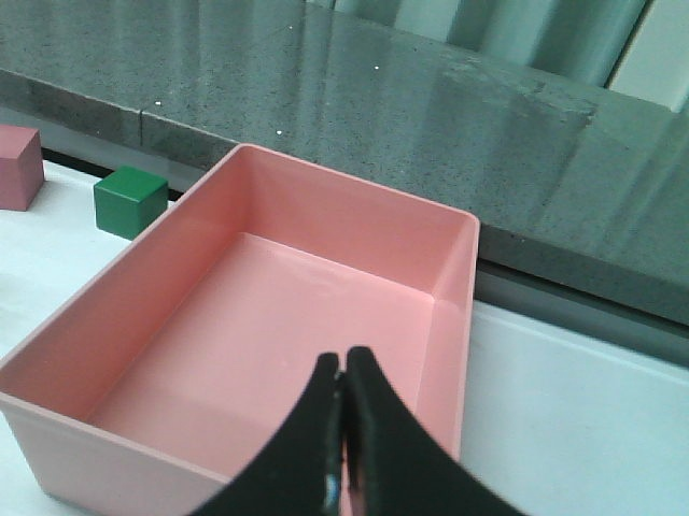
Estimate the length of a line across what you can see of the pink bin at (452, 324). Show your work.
Actual span ≈ 26.9 cm
Edge pixels: (37, 330), (468, 330)
Apparent span = 468 − 37 = 431 px
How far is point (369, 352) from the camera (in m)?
0.112
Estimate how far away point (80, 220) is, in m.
0.522
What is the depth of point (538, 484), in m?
0.400
